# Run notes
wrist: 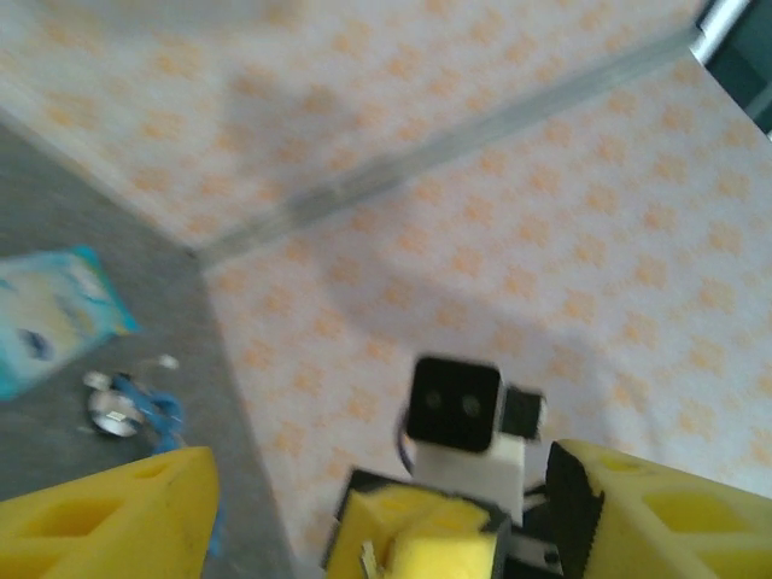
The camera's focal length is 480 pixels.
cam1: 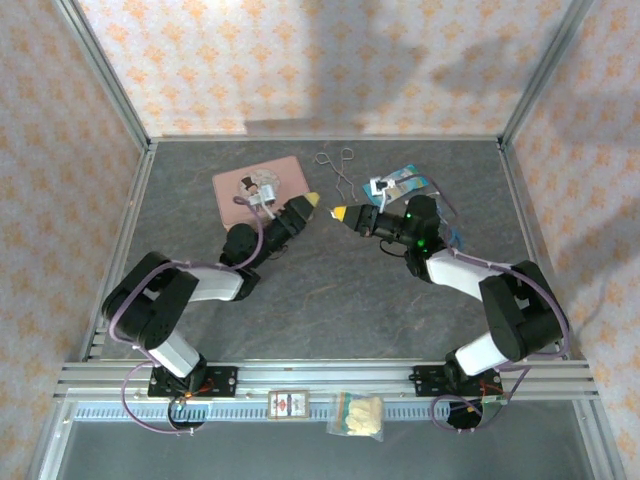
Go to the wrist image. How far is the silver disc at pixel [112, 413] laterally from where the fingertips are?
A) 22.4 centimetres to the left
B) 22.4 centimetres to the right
A)
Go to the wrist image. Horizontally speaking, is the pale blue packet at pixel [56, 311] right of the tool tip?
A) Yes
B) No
B)
